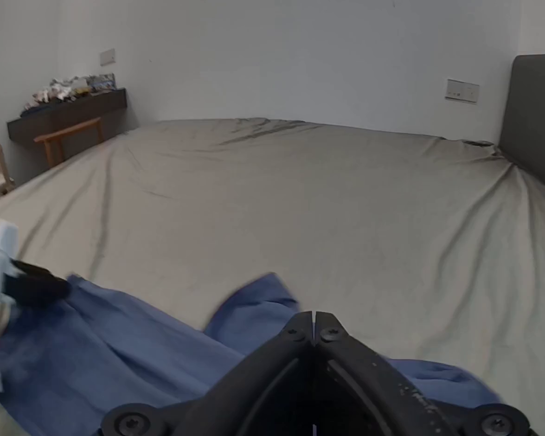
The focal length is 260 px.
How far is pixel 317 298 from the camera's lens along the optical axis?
1.111 ft

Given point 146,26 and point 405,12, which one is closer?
point 405,12

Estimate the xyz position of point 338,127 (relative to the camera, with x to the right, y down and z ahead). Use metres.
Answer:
(0.307, -0.432, 1.180)

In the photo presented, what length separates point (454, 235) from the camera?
420 millimetres

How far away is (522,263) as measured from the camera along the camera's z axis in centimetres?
32.5

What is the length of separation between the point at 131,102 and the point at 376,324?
1.886 meters

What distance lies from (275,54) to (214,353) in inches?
50.91

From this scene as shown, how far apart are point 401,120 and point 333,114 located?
34.2 centimetres

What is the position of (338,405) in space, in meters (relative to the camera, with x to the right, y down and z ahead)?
(0.019, 0.063, 0.072)

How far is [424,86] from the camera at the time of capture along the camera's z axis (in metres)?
0.989

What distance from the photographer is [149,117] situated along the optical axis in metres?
1.543

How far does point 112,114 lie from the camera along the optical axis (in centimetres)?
159.1

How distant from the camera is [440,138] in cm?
106.6

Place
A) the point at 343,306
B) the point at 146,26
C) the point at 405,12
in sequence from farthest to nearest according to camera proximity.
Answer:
the point at 146,26 → the point at 405,12 → the point at 343,306

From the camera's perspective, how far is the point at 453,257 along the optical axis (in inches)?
14.62

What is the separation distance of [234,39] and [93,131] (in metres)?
0.964

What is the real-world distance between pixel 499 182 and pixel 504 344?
0.634m

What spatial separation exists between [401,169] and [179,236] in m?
0.634

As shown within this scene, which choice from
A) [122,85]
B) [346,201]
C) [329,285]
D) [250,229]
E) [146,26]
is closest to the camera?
[329,285]

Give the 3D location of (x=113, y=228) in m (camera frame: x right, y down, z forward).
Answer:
(-0.338, 0.027, 0.500)

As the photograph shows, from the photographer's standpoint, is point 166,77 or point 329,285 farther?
point 166,77

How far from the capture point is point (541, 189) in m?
0.558

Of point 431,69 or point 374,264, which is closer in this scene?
point 374,264
